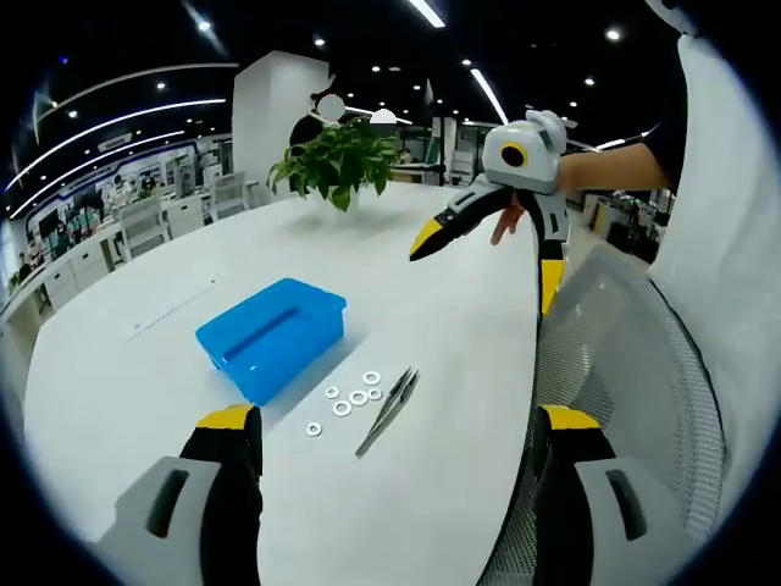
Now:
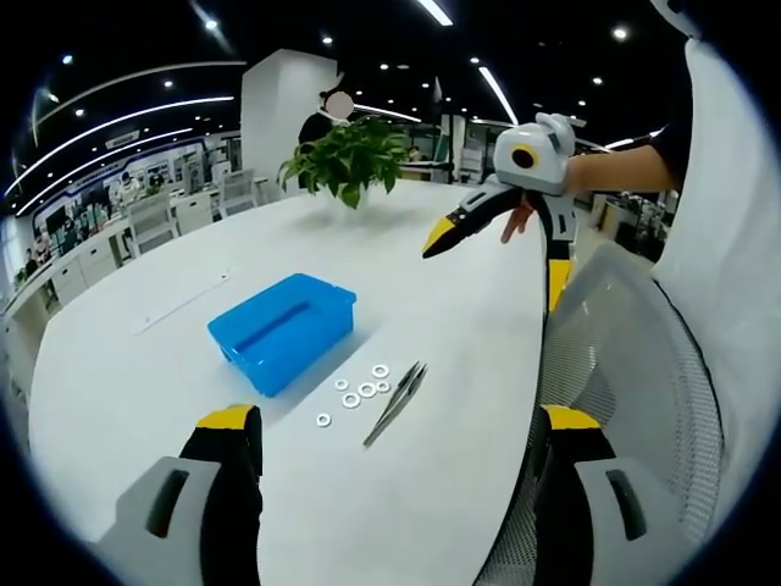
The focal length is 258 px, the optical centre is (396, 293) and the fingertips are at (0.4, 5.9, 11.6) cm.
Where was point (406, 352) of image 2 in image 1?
[398, 358]
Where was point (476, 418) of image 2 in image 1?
[470, 424]
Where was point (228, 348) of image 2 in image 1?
[217, 356]
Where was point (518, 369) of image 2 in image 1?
[511, 372]
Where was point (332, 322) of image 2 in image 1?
[322, 328]
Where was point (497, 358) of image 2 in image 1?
[489, 362]
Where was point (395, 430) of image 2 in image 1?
[388, 437]
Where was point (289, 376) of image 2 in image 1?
[280, 383]
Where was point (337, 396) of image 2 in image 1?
[328, 404]
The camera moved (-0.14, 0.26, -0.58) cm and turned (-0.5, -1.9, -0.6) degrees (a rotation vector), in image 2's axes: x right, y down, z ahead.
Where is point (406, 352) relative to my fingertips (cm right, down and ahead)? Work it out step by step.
In image 1: (398, 358)
Lens distortion: small
Corrected for the turn = (398, 358) rotated by (0.5, 1.9, 0.6) degrees = (406, 356)
Shift in y = 356 − 352 = 4 px, too small to triangulate
Estimated depth ≈ 31.3 cm
Right of the camera = (x − centre x) × depth / focal length = (406 − 396) × 31.3 / 258 = 1.2 cm
Down from the camera = (y − centre y) × depth / focal length = (352 − 293) × 31.3 / 258 = 7.2 cm
From the fingertips = (right, down, depth) − fingertips = (1.2, 7.2, 31.3) − (0.4, 5.9, 11.6) = (0.8, 1.3, 19.7) cm
Between the fingers? no
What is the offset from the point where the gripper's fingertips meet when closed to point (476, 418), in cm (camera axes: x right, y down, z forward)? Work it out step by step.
In image 1: (470, 424)
Lens distortion: too large to triangulate
Estimated depth ≈ 22.9 cm
Right of the camera ≈ 8.1 cm
Down from the camera ≈ 12.5 cm
From the fingertips = (right, down, depth) − fingertips = (8.1, 12.5, 22.9) − (0.4, 5.9, 11.6) = (7.7, 6.6, 11.3) cm
Between the fingers? no
